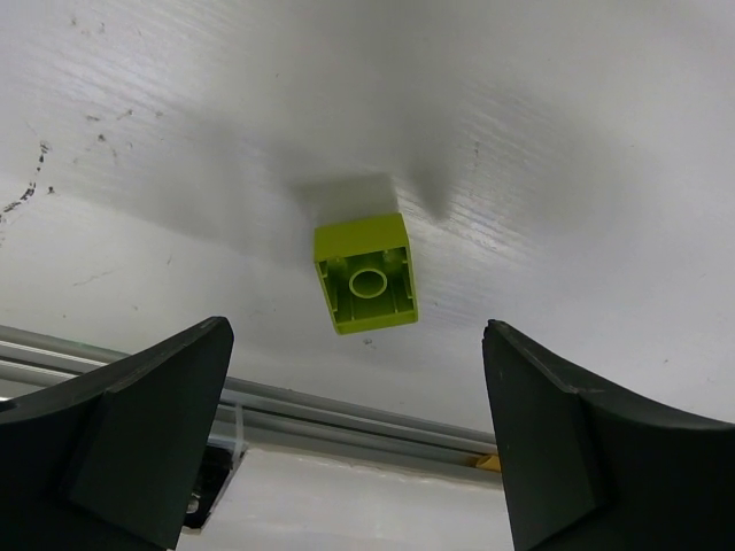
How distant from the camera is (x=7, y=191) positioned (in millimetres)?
147

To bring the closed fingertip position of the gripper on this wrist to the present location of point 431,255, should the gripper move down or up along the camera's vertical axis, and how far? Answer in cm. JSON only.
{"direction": "up", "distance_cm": 2.6}

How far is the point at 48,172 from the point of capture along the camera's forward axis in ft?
0.474

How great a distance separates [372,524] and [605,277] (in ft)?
0.750

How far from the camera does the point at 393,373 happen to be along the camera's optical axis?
220mm

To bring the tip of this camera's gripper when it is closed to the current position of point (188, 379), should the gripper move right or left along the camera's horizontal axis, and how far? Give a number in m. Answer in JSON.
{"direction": "left", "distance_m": 0.040}

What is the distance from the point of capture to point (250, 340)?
19.9cm

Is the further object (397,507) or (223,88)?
(397,507)

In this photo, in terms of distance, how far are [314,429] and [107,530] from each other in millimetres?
168

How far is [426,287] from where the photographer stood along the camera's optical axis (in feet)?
0.614

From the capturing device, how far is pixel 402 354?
212 millimetres

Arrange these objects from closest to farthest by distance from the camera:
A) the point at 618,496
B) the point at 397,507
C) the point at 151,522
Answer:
the point at 618,496 < the point at 151,522 < the point at 397,507

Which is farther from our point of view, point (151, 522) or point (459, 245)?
point (459, 245)

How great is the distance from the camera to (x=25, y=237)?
158 millimetres

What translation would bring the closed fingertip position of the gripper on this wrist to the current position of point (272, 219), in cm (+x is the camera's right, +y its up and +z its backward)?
(-2.8, 3.8, -1.2)

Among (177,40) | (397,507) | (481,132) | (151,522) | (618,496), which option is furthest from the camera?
(397,507)

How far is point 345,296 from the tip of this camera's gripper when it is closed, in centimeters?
1.8

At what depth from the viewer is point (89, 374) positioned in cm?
9.7

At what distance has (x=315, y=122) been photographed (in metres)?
0.141

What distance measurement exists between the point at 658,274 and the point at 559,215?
0.062 metres

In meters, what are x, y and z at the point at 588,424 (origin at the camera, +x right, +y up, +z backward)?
(0.036, -0.024, -0.073)

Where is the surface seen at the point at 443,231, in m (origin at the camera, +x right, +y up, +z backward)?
(0.029, 0.018, -0.170)

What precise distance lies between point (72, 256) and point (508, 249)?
0.165 metres

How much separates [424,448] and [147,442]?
20.3cm

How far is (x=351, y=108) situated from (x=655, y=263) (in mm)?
143

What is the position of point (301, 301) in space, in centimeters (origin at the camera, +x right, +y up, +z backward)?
(-2.7, -0.9, -18.7)

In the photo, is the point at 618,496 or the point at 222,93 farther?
the point at 222,93
